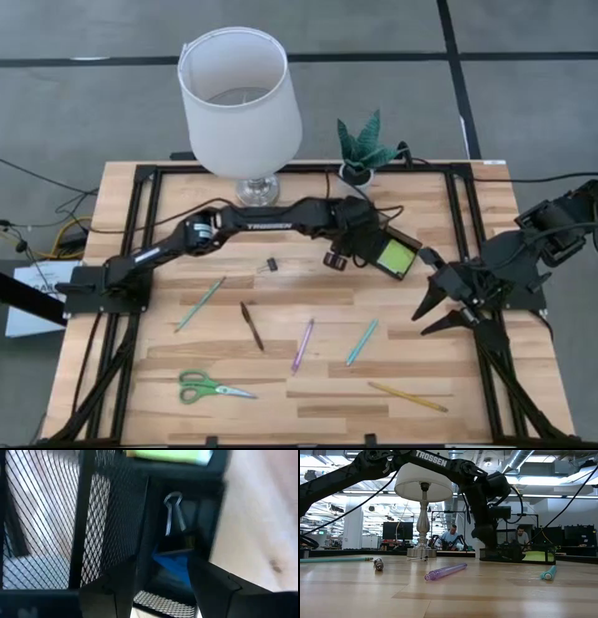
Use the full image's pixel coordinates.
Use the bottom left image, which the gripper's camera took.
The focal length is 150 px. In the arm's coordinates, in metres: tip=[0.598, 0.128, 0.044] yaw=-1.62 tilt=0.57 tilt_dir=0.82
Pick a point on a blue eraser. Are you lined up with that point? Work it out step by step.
Blue eraser: at (173, 563)
Spot straight below the gripper: (172, 557)
Gap right in the picture ≈ 0.000 m
Gap up in the picture ≈ -0.005 m
Picture right, in the arm's axes = (cos(yaw), sin(yaw)) = (cos(-1.62), sin(-1.62)) = (-0.049, -0.999)
Picture up, in the arm's axes = (-sin(yaw), cos(yaw)) = (0.999, -0.049)
Move = gap right × picture right + gap up × picture up = 0.000 × (-0.049, -0.999) + (-0.005) × (0.999, -0.049) = (-0.005, 0.000) m
Target = tip + move = (0.598, 0.128) + (-0.005, 0.000) = (0.593, 0.128) m
Distance to move = √((-0.005)² + 0.000²) = 0.005 m
Lined up (within 0.02 m)? 0.005 < 0.02, so yes
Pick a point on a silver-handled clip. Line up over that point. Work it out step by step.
Silver-handled clip: at (173, 513)
Spot straight below the gripper: (172, 557)
Gap right in the picture ≈ -0.002 m
Gap up in the picture ≈ 0.039 m
Picture right, in the arm's axes = (cos(yaw), sin(yaw)) = (cos(-1.62), sin(-1.62)) = (-0.049, -0.999)
Picture up, in the arm's axes = (-sin(yaw), cos(yaw)) = (0.999, -0.049)
Move = gap right × picture right + gap up × picture up = -0.002 × (-0.049, -0.999) + 0.039 × (0.999, -0.049) = (0.039, 0.000) m
Target = tip + move = (0.598, 0.128) + (0.039, 0.000) = (0.637, 0.128) m
Distance to move = √(0.039² + 0.000²) = 0.039 m
Lined up already (within 0.02 m)? 0.039 ≥ 0.02, so no
